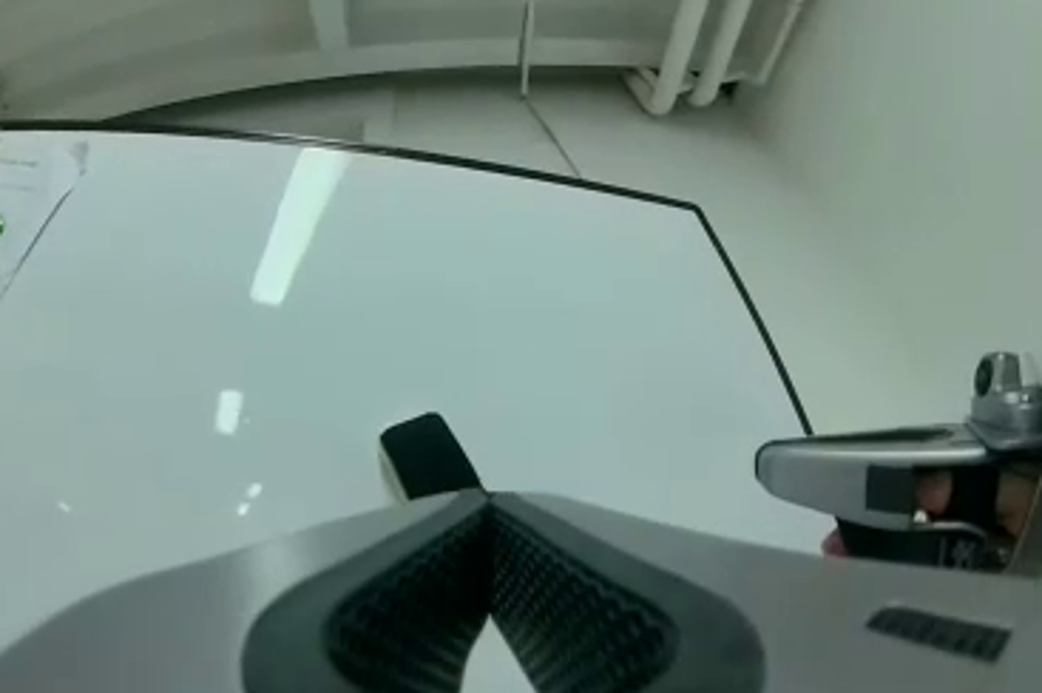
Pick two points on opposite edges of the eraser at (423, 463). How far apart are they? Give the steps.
Physical size ≈ 5.3 cm
Edge pixels: (397, 478), (459, 444)
Size in pixels = √((459 - 397)² + (478 - 444)²) = 71 px
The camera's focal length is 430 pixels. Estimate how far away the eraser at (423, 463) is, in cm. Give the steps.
Depth = focal length · physical size / size in pixels = 430 · 5.3 / 71 = 32.1 cm
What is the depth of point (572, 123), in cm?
148.5
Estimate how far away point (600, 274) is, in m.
0.55
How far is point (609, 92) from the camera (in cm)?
165.0
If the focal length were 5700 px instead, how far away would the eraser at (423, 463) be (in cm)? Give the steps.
Depth = focal length · physical size / size in pixels = 5700 · 5.3 / 71 = 425.5 cm
